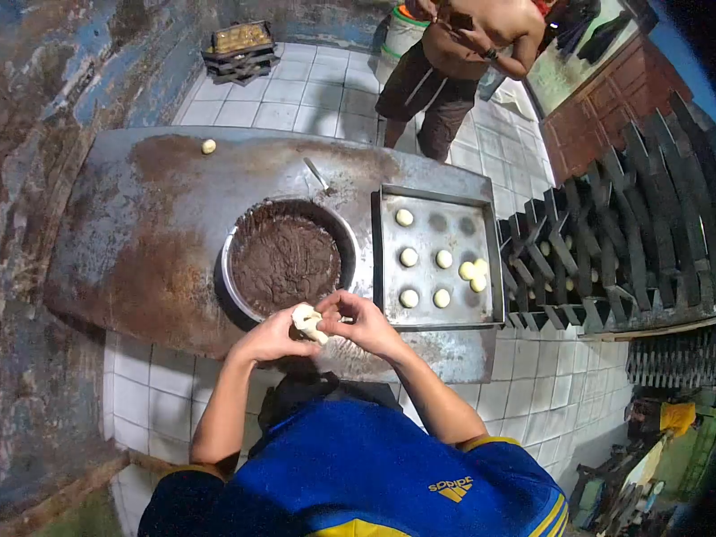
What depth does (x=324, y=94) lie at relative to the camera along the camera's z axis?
6.285ft

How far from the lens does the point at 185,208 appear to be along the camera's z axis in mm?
758

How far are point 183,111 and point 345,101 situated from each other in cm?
127.6

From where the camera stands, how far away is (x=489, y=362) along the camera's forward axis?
880 mm

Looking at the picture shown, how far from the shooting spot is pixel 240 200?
80.7cm

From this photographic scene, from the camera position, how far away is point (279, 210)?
75.9 centimetres

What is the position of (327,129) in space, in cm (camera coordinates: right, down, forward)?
(-20.0, -101.8, 185.0)

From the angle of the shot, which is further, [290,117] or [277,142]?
[290,117]

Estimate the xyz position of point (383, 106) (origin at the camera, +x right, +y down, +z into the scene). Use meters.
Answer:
(0.147, -0.813, 1.234)

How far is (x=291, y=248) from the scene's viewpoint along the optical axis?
0.74 meters

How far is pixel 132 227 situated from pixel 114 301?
25.7cm

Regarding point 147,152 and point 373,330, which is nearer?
point 373,330

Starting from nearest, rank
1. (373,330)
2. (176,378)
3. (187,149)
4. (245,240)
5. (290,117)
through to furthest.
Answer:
(373,330), (245,240), (187,149), (176,378), (290,117)

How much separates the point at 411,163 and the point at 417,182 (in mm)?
90

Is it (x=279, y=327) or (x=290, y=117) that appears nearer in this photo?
(x=279, y=327)

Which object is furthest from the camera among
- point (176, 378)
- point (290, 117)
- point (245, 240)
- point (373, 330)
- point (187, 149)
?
point (290, 117)

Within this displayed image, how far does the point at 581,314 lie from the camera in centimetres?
87.7

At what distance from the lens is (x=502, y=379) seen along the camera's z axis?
1698 mm

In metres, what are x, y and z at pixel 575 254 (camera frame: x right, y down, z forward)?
(0.772, -0.052, 0.759)

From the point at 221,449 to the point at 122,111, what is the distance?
1665mm

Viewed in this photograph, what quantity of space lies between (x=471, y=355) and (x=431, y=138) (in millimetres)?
980

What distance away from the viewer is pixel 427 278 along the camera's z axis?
879 mm

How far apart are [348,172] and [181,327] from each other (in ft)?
2.40
